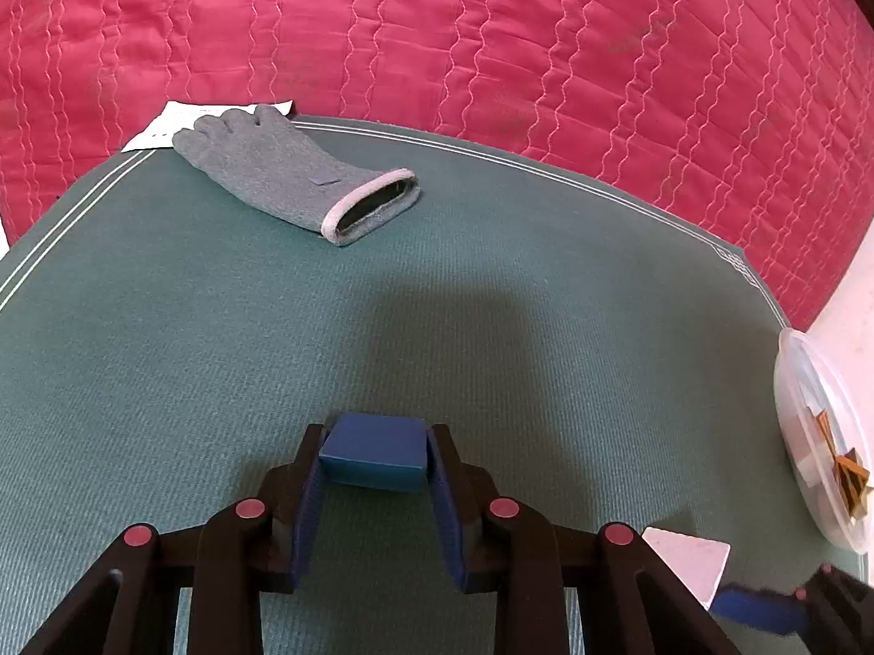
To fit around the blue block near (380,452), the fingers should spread 30 mm.
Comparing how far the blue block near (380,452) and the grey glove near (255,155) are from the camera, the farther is the grey glove.
